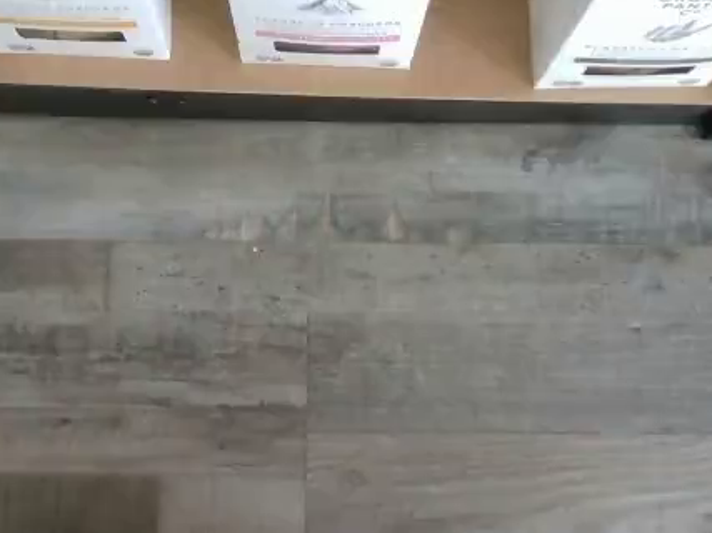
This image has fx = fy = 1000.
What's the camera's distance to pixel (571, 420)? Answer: The camera sees pixel (571, 420) at a depth of 74.8 centimetres.
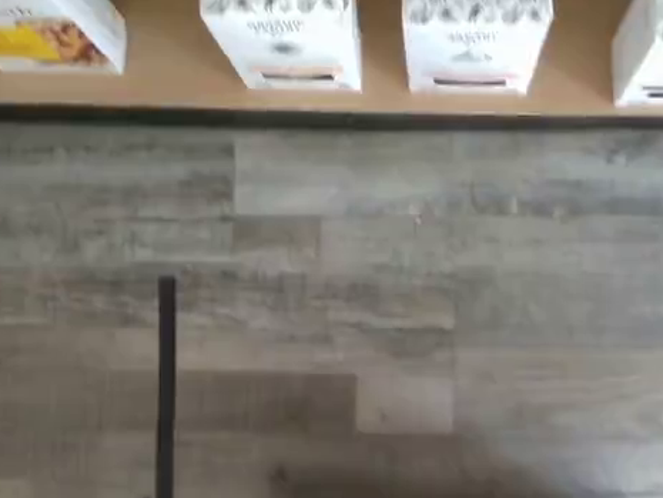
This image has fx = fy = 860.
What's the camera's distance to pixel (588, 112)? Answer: The camera sees pixel (588, 112) at a depth of 86.9 centimetres.
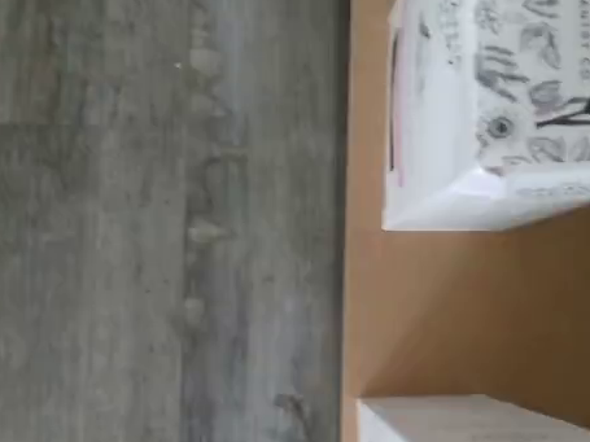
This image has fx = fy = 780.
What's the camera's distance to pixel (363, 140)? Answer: The camera sees pixel (363, 140) at a depth of 42.4 centimetres.
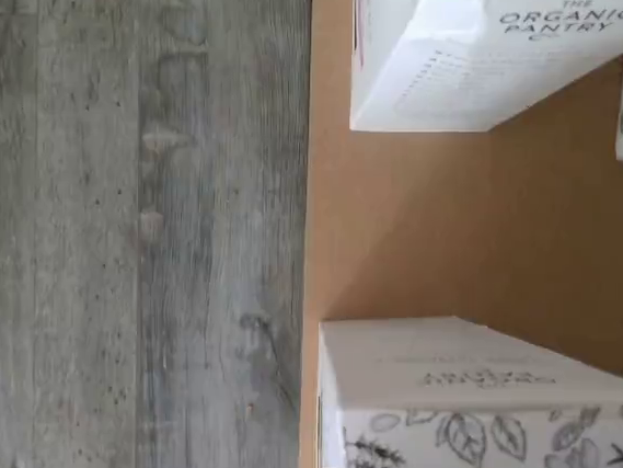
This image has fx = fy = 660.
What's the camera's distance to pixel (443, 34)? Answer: The camera sees pixel (443, 34) at a depth of 15.7 centimetres.
